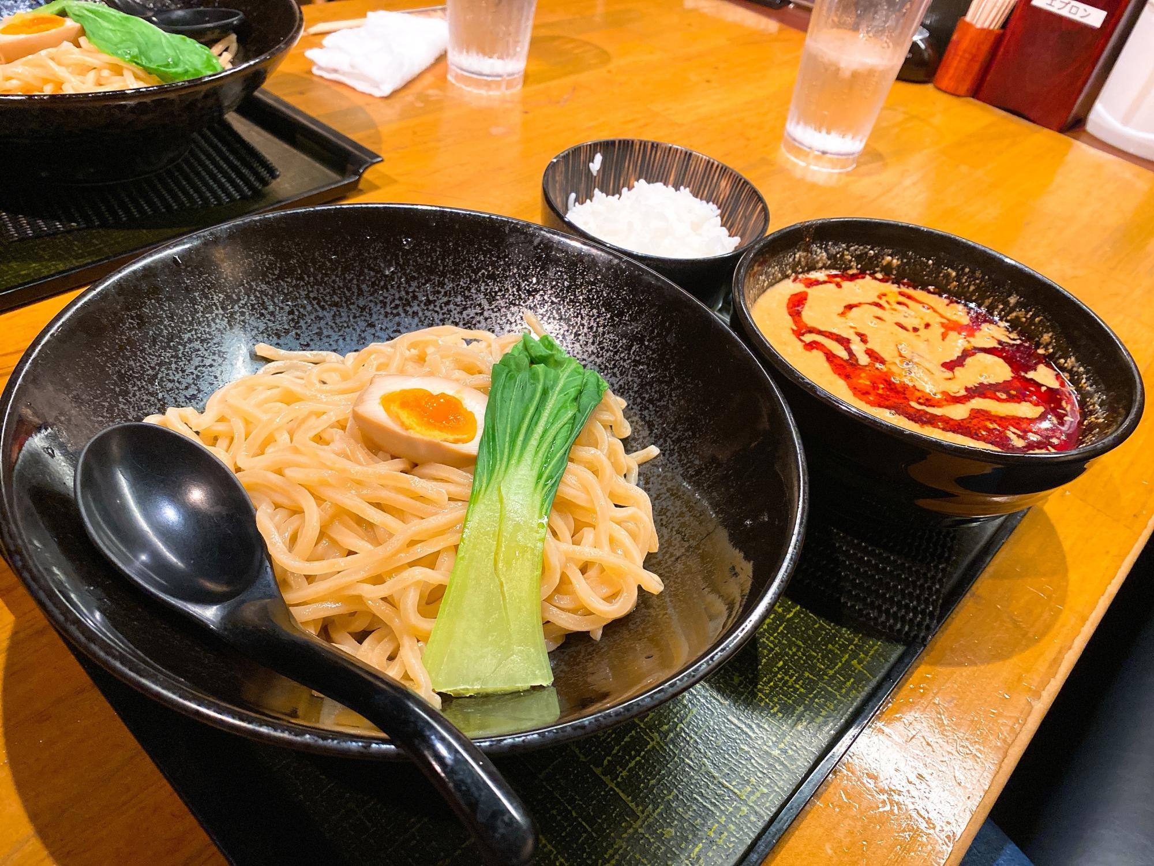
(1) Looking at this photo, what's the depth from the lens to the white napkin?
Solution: 59.9 centimetres
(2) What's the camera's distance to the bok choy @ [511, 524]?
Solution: 29.6 centimetres
